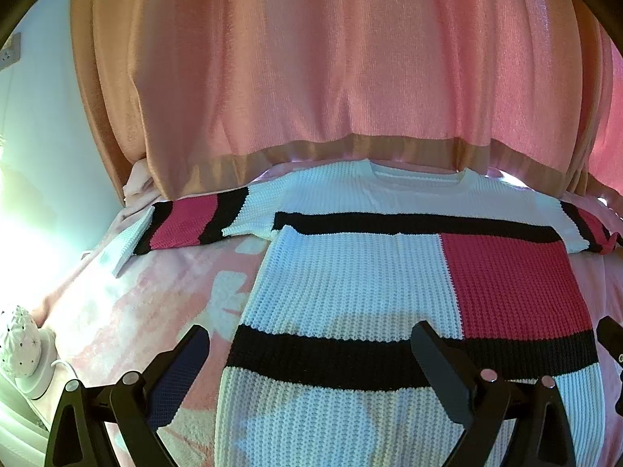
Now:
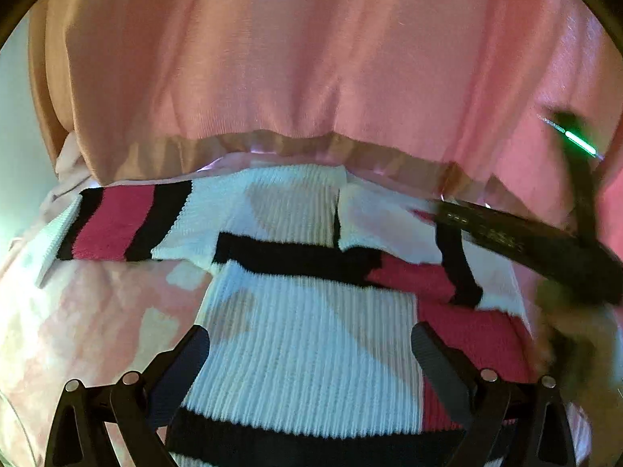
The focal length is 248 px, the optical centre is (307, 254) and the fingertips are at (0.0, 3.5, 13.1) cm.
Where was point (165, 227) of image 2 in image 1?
[231, 217]
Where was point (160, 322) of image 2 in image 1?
[229, 280]
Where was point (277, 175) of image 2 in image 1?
[315, 173]
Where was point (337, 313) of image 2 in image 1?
[374, 254]
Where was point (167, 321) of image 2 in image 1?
[235, 278]
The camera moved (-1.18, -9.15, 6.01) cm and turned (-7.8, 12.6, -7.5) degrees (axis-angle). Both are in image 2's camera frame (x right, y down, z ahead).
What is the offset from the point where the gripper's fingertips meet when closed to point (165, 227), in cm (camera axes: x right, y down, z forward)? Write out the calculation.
In image 1: (231, 217)
Lens distortion: large, but it has little effect on this depth
Without the rotation = (231, 217) rotated by (7.8, -12.6, 7.5) degrees = (171, 161)
Parallax in y = 161 - 227 = -66 px
Pixels from centre = 161 - 254 = -93 px
Depth = (focal length * move down - pixels from centre * move ahead) / parallax = (248 * (-9.15) - (-93) * 6.01) / (-66) = (-2269.2 - (-558.93)) / (-66) = -1710.27 / (-66) = 25.9 cm
Right of the camera ≈ -16.9 cm
Down from the camera ≈ -3.2 cm
Offset = (right, down, depth) - fingertips = (-16.9, -3.2, 25.9) - (0.0, 3.5, 13.1) = (-16.9, -6.7, 12.8) cm
Between the fingers? no
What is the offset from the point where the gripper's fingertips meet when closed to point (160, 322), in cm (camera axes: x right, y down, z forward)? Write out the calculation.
In image 1: (229, 280)
Lens distortion: too large to triangulate
Depth by eye ≈ 20.5 cm
Right of the camera ≈ -14.5 cm
Down from the camera ≈ 6.7 cm
Offset = (right, down, depth) - fingertips = (-14.5, 6.7, 20.5) - (0.0, 3.5, 13.1) = (-14.5, 3.2, 7.4) cm
Between the fingers? no
